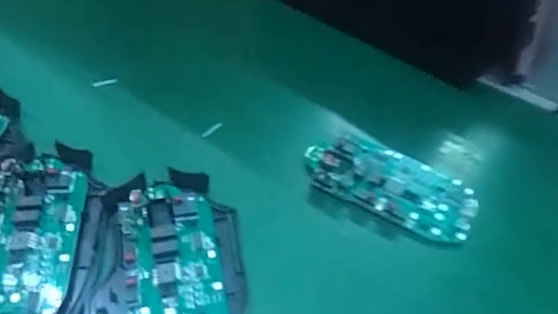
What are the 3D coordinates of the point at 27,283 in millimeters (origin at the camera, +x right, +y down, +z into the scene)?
(-120, 60, 224)

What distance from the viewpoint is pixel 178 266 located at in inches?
8.98

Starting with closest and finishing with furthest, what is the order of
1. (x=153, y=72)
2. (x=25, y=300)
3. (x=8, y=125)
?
(x=25, y=300), (x=8, y=125), (x=153, y=72)

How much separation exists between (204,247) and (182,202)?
0.089ft

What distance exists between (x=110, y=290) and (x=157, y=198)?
0.171ft

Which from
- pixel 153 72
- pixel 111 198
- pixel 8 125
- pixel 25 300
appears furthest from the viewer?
pixel 153 72

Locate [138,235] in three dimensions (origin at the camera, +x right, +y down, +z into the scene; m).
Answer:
(-0.072, 0.040, 0.240)

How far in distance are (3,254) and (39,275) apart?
0.072 feet

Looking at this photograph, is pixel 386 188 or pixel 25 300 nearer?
pixel 25 300

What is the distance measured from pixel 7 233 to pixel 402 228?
0.206m

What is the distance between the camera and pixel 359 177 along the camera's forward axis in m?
0.266

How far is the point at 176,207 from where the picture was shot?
0.245m

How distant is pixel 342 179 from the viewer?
258 millimetres

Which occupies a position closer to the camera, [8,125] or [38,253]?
[38,253]

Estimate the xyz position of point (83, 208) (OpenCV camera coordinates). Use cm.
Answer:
(-10.4, 2.7, 24.9)

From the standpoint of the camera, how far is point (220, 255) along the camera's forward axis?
0.237m

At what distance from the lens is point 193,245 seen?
0.779 ft

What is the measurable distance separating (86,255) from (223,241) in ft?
0.226

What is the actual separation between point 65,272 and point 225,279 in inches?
3.07

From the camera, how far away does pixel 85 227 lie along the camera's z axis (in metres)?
0.244

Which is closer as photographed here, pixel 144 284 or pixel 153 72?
pixel 144 284

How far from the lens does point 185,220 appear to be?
0.806 feet

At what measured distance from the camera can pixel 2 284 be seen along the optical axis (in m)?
0.222
